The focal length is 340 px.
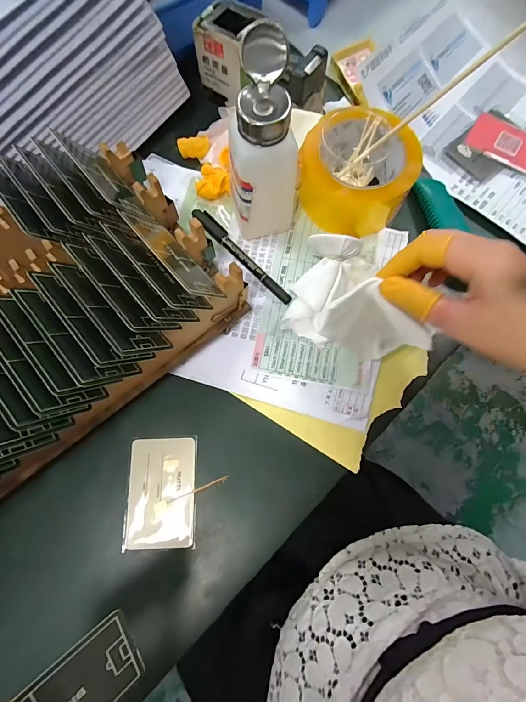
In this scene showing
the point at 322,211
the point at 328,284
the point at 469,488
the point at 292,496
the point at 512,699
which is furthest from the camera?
the point at 469,488

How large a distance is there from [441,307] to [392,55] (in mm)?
330

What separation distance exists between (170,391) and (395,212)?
0.977ft

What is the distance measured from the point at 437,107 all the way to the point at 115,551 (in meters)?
0.557

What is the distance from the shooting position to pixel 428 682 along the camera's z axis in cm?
20.5

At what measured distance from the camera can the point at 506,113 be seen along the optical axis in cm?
40.7

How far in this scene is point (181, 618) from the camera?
0.266 m

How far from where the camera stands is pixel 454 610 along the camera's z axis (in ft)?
1.033

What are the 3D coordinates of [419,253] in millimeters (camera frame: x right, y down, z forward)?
(105, -65, 231)

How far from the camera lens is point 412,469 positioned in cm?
103.9

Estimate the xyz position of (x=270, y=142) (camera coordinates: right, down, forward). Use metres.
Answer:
(0.006, -0.161, 0.266)

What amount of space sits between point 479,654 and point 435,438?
0.921 m

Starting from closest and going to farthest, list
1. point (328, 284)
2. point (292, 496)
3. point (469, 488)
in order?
point (292, 496) → point (328, 284) → point (469, 488)

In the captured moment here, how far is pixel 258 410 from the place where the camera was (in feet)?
1.010

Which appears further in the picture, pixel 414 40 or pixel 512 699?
pixel 414 40

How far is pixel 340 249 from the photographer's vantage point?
31.5 centimetres

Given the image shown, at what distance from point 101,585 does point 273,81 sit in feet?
1.307

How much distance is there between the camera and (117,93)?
32.7cm

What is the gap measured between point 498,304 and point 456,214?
0.626 ft

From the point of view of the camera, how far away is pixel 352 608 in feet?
1.077

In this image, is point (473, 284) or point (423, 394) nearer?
point (473, 284)

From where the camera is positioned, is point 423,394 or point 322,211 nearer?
point 322,211

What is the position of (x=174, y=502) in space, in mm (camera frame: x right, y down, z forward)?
(-74, 126, 286)
